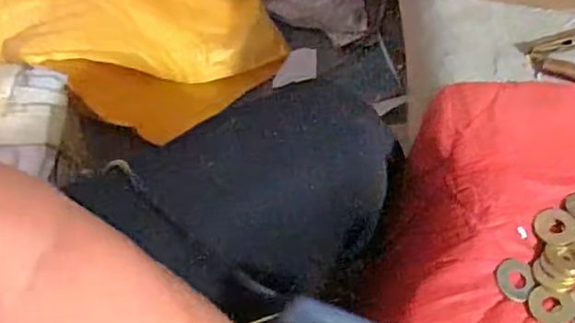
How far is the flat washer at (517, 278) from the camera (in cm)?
34.8
